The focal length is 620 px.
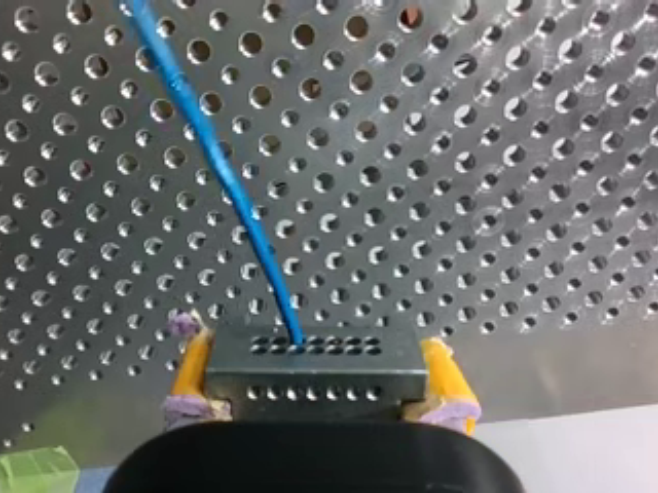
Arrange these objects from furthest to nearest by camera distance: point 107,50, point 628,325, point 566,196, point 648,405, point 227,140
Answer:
point 648,405
point 628,325
point 566,196
point 227,140
point 107,50

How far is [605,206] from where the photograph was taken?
27.8 cm

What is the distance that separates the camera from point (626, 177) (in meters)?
0.27

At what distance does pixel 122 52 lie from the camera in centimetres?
23.4

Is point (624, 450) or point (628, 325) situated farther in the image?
point (624, 450)

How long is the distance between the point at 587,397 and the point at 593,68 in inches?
7.00

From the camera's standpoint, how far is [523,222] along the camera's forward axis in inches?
11.00

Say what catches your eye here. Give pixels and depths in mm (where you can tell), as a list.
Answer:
- metal table (537, 155): 264 mm
- dark connector (313, 356)

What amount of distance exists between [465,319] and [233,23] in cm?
17.5

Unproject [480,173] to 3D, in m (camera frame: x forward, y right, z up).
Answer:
(0.266, 0.064, 0.031)

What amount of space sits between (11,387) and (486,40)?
281mm

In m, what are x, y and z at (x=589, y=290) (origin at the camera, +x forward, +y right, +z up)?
(0.300, 0.124, -0.021)

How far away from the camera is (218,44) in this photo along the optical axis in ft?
0.77

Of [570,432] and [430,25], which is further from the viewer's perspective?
[570,432]

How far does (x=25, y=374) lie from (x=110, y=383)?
0.138 ft

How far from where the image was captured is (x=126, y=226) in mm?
276

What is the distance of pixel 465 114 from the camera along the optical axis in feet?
0.85

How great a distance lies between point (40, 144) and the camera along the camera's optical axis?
0.25 m
